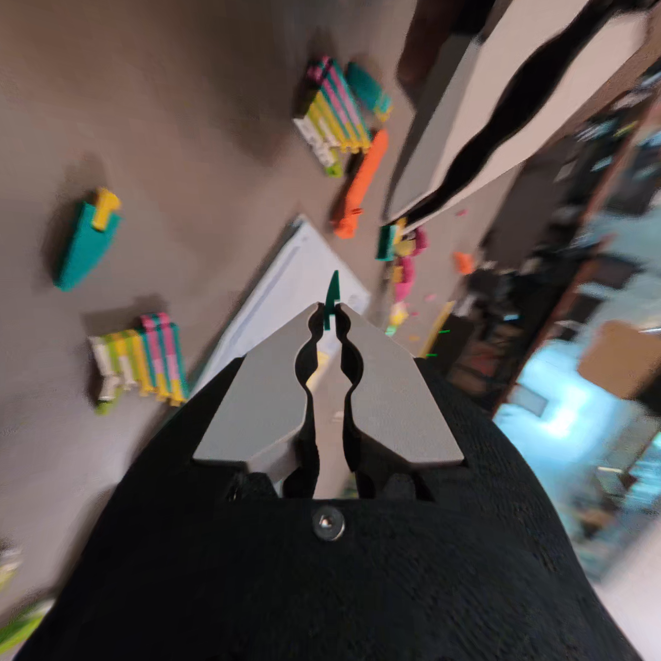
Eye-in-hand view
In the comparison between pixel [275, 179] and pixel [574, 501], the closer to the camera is pixel [275, 179].
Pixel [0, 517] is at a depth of 12.6 cm.
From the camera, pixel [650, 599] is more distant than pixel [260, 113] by 245.2 cm.
